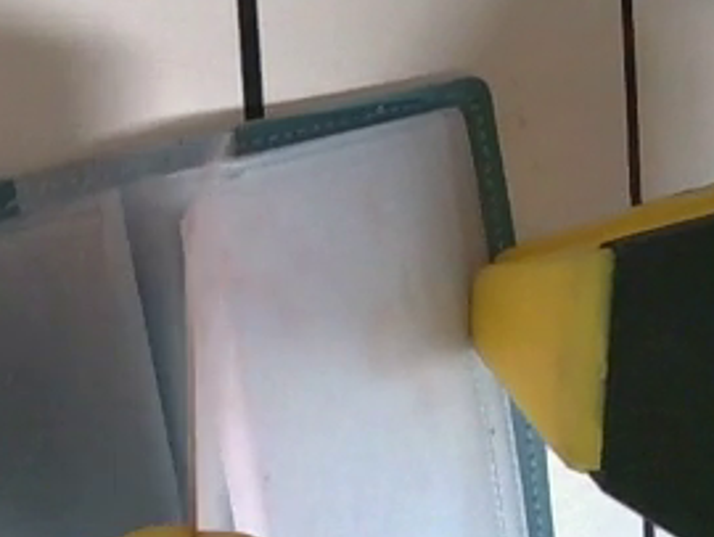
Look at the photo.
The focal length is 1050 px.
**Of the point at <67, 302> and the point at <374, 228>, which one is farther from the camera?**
point at <374, 228>

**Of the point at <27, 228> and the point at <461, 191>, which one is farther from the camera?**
point at <461, 191>

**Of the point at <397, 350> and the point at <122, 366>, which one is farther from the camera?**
point at <397, 350>

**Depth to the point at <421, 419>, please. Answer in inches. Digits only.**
7.2

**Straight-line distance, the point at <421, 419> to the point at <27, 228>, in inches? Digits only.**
3.1

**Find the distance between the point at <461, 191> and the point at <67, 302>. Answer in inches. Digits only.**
3.2

